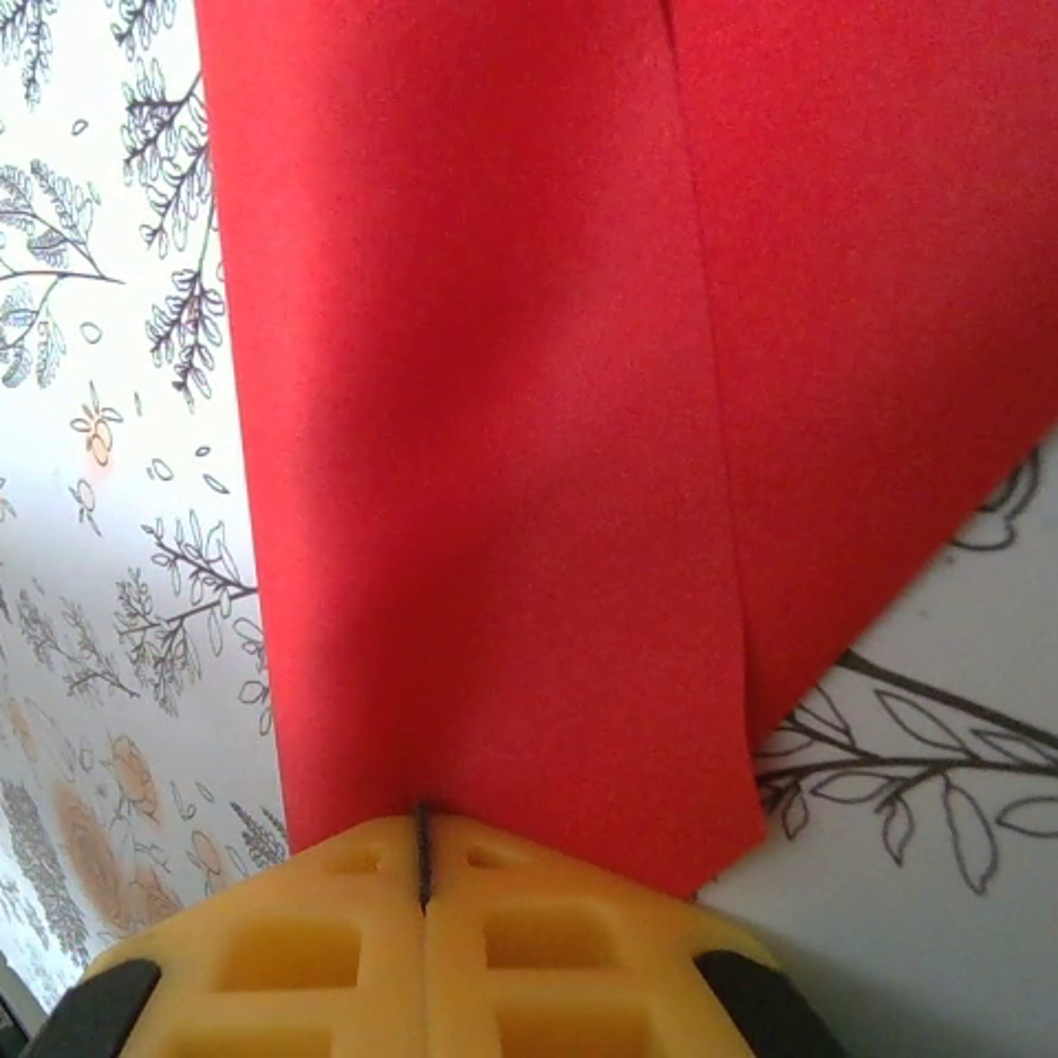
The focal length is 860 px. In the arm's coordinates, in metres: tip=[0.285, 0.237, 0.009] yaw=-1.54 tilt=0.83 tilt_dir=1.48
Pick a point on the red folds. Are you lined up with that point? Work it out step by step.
Red folds: pixel (587, 397)
Going straight down, the gripper lands at: (440, 847)
Error right in the picture ≈ 0.019 m
Error up in the picture ≈ 0.052 m
Picture right, in the arm's axes = (cos(yaw), sin(yaw)) = (cos(-1.54), sin(-1.54)) = (0.031, -1.000)
Picture up, in the arm's axes = (-sin(yaw), cos(yaw)) = (1.000, 0.031)
Move = error right * picture right + error up * picture up = 0.019 * (0.031, -1.000) + 0.052 * (1.000, 0.031) = (0.053, -0.017) m
New position = tip + move = (0.285, 0.237) + (0.053, -0.017) = (0.338, 0.220) m
Distance to move = sqrt(0.053^2 + (-0.017)^2) = 0.056 m
Lined up (within 0.02 m)? 0.056 >= 0.02, so no
